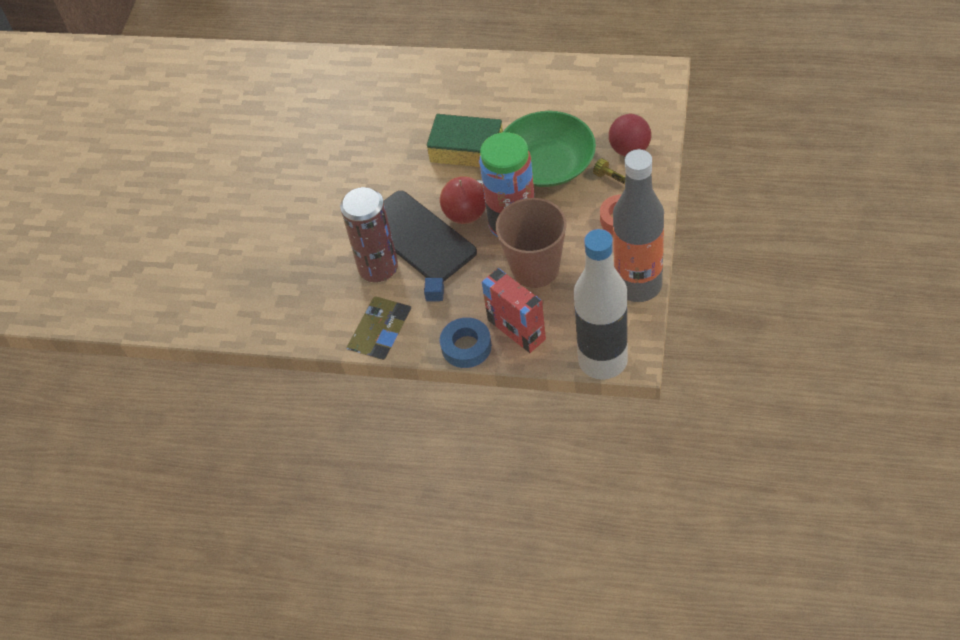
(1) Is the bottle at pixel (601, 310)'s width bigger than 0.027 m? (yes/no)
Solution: Yes.
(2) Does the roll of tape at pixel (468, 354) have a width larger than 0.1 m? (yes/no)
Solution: No.
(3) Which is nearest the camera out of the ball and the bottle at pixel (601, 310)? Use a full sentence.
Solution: In the comparison between the ball and the bottle at pixel (601, 310), the closer to the camera is the bottle.
